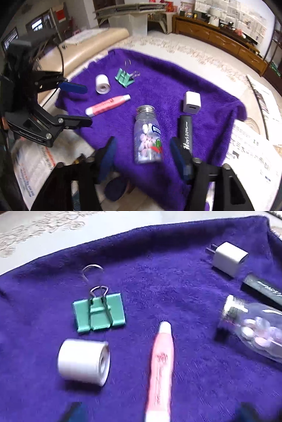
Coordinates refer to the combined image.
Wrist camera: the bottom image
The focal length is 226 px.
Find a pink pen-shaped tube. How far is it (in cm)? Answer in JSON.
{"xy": [160, 380], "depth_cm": 15.4}
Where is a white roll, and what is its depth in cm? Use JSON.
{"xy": [84, 360], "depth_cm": 14.4}
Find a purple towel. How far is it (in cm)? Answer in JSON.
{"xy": [187, 296], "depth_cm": 20.7}
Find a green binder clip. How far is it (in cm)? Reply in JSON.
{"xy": [99, 315], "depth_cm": 18.2}
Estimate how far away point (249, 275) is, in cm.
21.6
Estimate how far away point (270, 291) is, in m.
0.208
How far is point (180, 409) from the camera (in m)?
0.156
